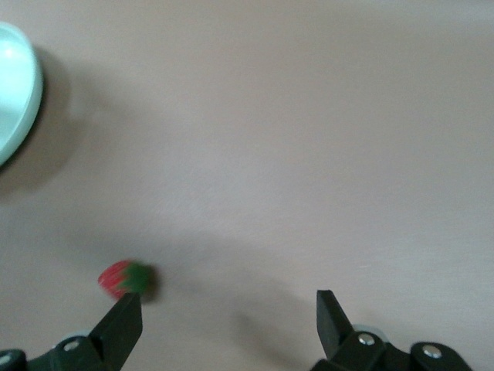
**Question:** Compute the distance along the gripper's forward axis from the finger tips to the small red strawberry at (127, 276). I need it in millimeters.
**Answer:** 62 mm.

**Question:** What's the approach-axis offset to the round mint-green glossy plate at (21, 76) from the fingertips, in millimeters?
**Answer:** 177 mm.

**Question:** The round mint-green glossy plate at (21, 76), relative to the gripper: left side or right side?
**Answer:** Left.

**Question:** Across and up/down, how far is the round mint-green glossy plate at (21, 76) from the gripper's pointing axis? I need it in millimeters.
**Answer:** Left 233 mm and up 159 mm.

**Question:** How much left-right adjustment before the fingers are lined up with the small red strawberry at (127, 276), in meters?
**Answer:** Left 0.081 m.

